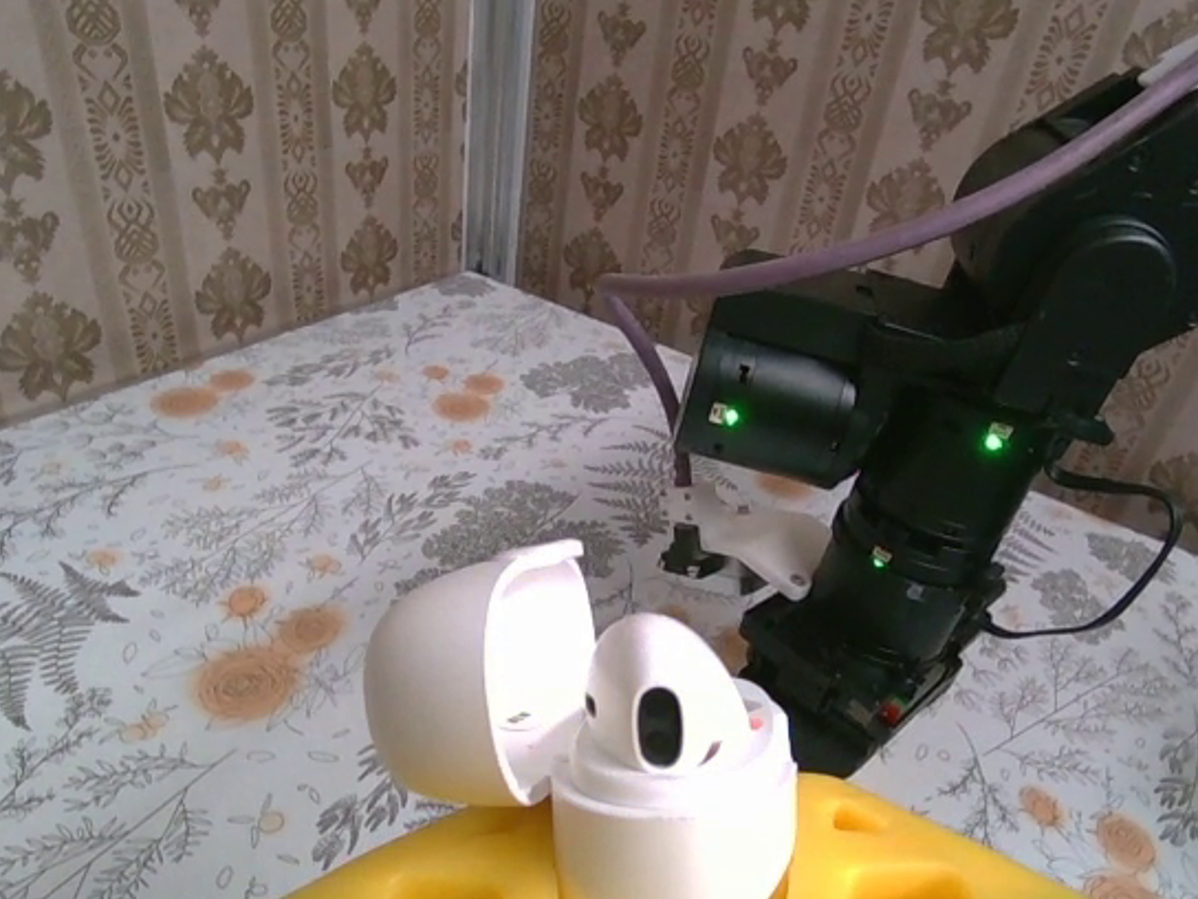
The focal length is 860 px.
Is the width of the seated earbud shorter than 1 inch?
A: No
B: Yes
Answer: B
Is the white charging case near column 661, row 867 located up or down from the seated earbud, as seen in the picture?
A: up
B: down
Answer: B
